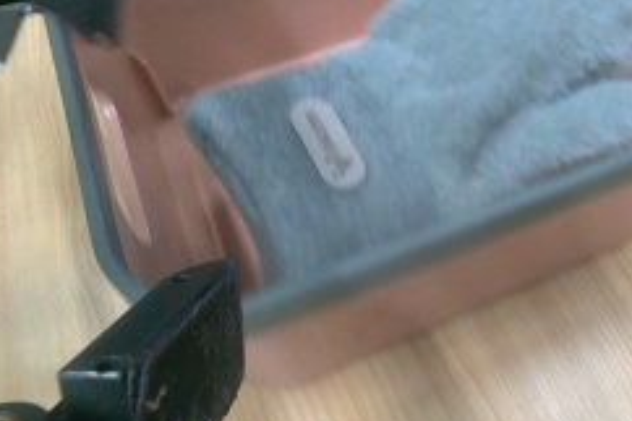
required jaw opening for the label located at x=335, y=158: 1.5 centimetres
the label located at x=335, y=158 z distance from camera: 19.6 centimetres
